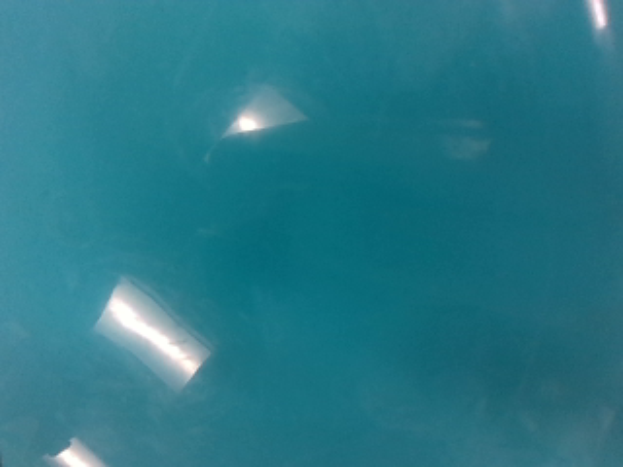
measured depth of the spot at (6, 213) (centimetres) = 9.7
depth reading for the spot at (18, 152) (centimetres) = 9.4
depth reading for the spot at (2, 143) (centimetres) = 9.4
